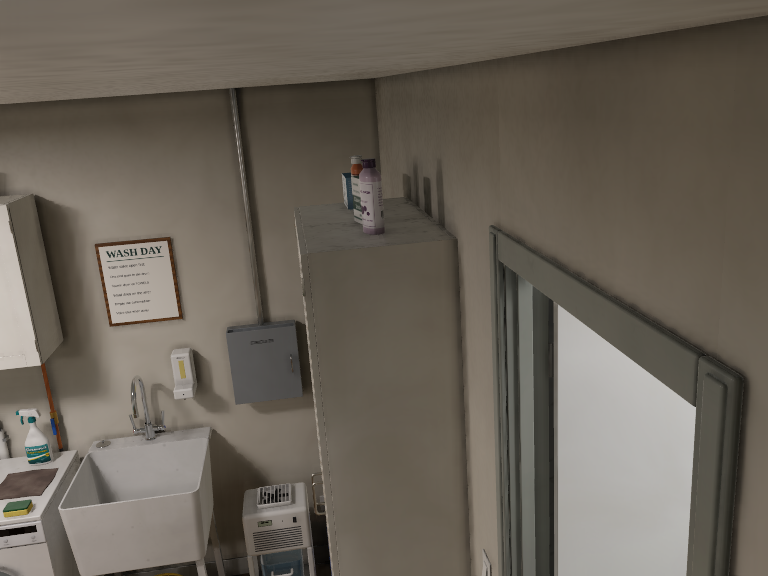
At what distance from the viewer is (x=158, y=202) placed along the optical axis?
10.331 feet

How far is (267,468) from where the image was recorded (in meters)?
3.569

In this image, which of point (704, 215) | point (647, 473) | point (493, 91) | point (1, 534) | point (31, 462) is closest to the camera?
point (704, 215)

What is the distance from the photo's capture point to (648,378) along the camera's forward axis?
152.5cm

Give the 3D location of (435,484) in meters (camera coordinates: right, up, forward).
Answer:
(0.151, -0.576, 2.068)

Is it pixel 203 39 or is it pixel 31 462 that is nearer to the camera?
pixel 203 39

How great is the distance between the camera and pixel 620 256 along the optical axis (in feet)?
3.119

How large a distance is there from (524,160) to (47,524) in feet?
8.443

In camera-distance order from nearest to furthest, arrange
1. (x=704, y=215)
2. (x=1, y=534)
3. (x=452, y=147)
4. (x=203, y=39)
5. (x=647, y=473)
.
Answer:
(x=203, y=39), (x=704, y=215), (x=647, y=473), (x=452, y=147), (x=1, y=534)

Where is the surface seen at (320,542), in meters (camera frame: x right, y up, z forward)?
(-0.335, -1.344, 3.726)

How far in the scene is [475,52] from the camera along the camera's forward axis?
0.998 meters

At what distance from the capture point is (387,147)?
2.972 metres

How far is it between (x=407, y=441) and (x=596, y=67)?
1308 millimetres

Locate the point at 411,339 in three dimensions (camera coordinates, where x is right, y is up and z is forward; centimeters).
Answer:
(7.5, -14.1, 193.6)

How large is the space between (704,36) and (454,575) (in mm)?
1842

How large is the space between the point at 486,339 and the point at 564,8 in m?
1.316

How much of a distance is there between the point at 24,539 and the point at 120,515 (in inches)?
15.03

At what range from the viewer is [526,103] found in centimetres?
124.9

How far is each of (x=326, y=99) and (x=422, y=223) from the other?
1263 mm

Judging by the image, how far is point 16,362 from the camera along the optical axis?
115.23 inches

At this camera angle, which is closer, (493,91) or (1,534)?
(493,91)

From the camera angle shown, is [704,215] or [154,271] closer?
[704,215]

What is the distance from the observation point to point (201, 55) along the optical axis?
24.40 inches
